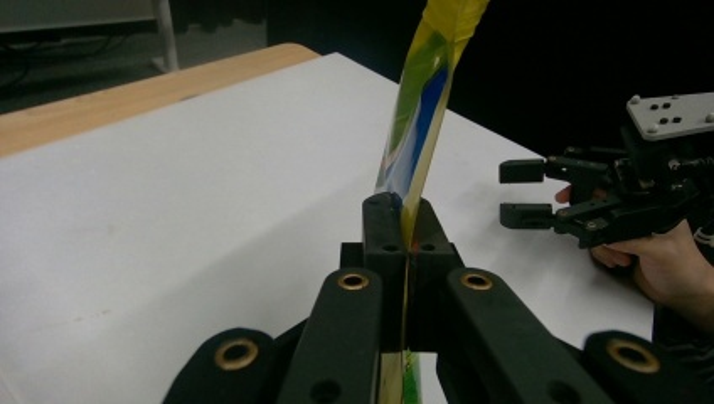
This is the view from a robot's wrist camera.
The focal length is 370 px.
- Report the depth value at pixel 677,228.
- 31.8 cm
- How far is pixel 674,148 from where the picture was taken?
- 28.8 cm
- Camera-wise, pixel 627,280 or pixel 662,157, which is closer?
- Pixel 662,157
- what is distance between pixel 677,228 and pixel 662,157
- 7.6 cm
